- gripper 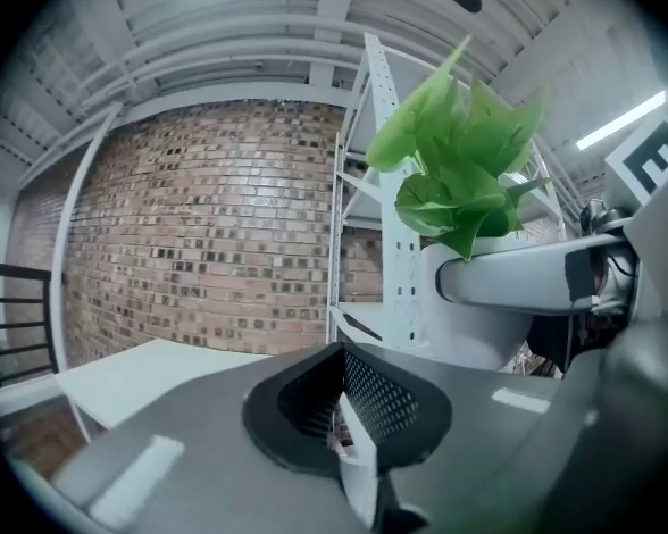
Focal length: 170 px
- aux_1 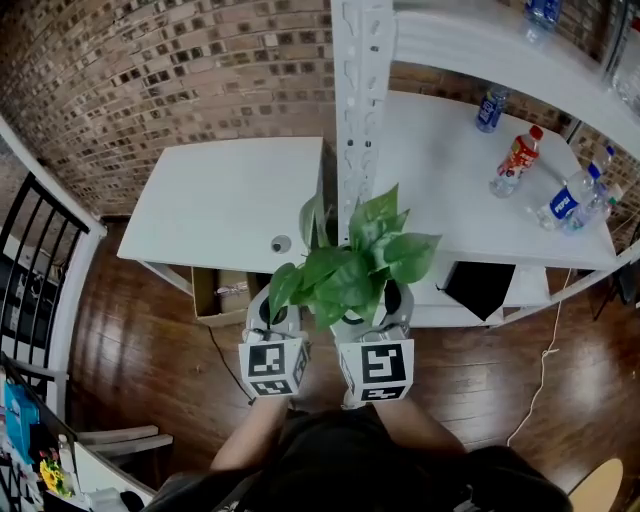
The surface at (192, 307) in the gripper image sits 0.710 m from the camera.
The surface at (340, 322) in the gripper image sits 0.509 m from the camera.
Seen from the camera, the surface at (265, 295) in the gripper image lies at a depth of 0.777 m.
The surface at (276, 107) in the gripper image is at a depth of 0.877 m.
